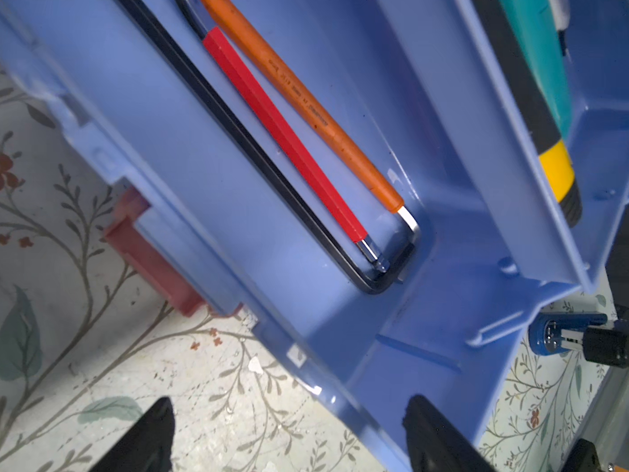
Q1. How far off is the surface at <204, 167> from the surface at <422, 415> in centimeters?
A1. 12.7 cm

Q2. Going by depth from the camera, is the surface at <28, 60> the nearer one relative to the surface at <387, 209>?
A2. yes

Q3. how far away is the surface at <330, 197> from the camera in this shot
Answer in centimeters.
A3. 17.1 cm

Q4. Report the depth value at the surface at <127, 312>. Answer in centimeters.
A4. 12.5 cm

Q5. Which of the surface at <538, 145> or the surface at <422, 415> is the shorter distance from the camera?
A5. the surface at <422, 415>

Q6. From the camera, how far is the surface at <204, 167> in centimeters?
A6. 14.2 cm

